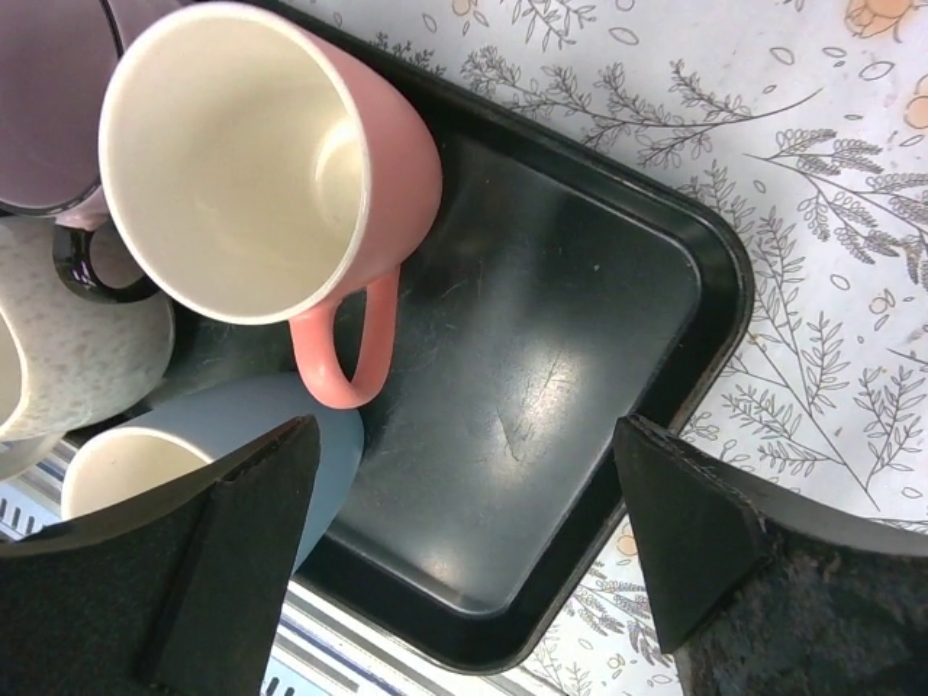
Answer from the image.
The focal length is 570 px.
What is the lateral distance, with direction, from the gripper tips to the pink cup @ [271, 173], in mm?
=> 75 mm to the left
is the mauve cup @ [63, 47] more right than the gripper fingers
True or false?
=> false
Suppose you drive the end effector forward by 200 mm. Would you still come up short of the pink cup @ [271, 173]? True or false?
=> false
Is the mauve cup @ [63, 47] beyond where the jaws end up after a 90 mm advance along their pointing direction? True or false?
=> true
